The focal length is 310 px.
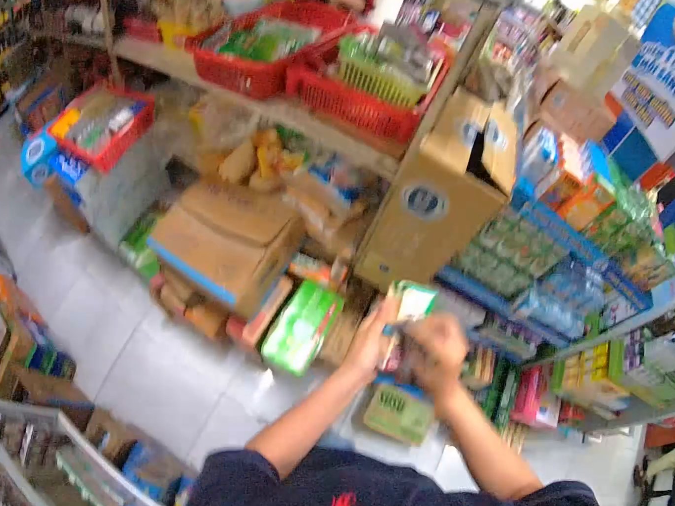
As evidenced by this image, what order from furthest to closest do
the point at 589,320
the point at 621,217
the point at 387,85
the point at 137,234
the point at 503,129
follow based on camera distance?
the point at 137,234 > the point at 589,320 > the point at 387,85 > the point at 503,129 > the point at 621,217

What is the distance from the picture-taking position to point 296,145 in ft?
3.192

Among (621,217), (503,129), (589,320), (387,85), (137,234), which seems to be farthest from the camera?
(137,234)

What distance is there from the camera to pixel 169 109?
885mm

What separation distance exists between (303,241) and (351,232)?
0.156 meters

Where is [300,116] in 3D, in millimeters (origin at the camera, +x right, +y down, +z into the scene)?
(-84, -296, 615)

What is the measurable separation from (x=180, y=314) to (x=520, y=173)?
1.080m

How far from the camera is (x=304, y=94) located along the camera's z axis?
0.611m

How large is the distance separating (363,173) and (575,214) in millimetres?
541

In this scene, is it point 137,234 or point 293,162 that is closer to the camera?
point 293,162

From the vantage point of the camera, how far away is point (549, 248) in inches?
19.28

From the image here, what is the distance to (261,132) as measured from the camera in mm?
976

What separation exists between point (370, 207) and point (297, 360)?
48.9 centimetres

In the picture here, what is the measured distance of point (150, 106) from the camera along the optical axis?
2.639ft

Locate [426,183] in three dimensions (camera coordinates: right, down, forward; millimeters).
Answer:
(146, -116, 483)

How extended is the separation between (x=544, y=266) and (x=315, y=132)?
1.832 ft

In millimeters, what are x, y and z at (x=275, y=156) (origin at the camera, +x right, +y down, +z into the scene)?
(-207, -316, 952)

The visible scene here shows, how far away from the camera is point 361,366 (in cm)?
35.2

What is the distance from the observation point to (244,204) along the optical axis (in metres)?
0.848

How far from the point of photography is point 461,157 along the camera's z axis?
46.3 cm

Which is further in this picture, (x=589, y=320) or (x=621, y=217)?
(x=589, y=320)

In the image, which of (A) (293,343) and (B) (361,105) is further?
(A) (293,343)

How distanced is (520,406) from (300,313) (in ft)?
3.012
